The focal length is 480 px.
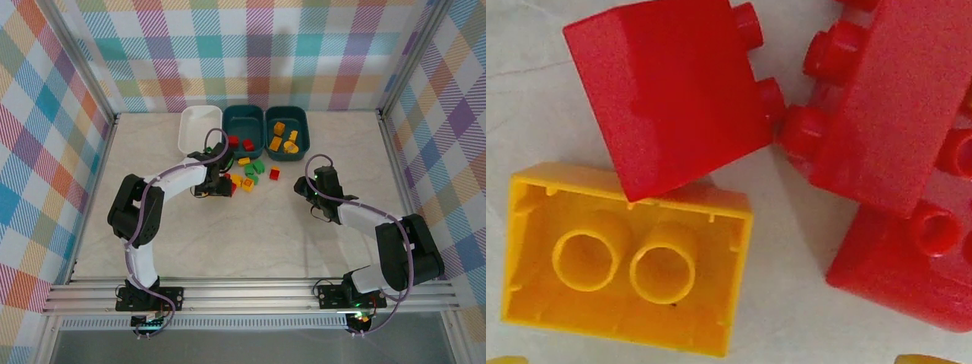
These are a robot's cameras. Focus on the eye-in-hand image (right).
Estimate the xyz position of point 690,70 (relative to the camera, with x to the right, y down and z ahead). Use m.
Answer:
(-0.007, -0.020, 0.086)

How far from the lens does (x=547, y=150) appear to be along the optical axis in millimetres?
113

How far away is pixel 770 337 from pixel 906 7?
0.082m

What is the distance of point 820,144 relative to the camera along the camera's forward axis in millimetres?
86

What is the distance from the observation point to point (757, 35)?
98 millimetres

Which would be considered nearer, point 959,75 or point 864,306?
point 959,75

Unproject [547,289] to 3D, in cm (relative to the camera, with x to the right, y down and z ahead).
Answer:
(-4.0, 2.4, 10.3)

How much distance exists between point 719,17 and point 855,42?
25 mm

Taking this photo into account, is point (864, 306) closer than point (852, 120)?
No

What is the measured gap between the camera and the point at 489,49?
0.358 feet

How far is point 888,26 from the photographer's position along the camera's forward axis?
0.080m

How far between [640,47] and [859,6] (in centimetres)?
4.4

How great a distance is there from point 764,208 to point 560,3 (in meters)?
0.066

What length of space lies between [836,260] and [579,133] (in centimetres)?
6.9

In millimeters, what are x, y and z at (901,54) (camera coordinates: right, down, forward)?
(28, -21, 80)

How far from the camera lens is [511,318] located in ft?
0.313

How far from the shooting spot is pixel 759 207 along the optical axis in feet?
0.382

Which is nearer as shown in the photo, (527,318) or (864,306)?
(527,318)

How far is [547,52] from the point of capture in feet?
0.359

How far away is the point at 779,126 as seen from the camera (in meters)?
0.102
